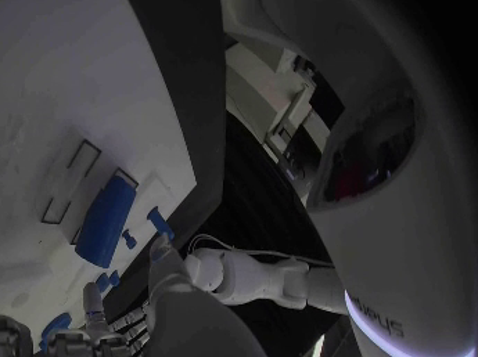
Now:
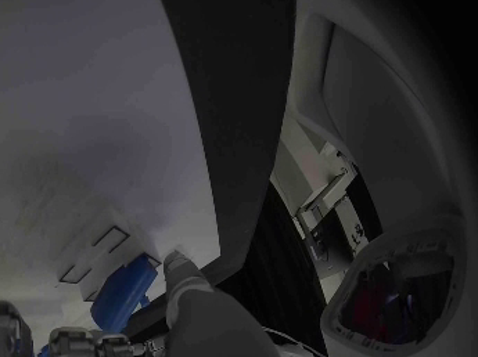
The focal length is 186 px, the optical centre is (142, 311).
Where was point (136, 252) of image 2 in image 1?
[111, 169]
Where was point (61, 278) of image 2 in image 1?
[42, 218]
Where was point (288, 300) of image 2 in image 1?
[273, 226]
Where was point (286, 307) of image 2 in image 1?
[272, 233]
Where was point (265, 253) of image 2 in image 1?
[241, 187]
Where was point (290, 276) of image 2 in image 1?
[270, 201]
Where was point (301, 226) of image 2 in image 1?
[272, 150]
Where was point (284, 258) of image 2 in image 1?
[261, 185]
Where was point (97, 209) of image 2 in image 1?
[66, 133]
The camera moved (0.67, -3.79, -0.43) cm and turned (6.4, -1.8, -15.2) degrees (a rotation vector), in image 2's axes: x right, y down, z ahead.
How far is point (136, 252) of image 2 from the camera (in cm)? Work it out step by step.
Same point in image 1: (111, 169)
Lens distortion: too large to triangulate
Depth ≈ 13.8 cm
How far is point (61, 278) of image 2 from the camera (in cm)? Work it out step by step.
Same point in image 1: (42, 218)
Lens distortion: too large to triangulate
Depth ≈ 12.8 cm
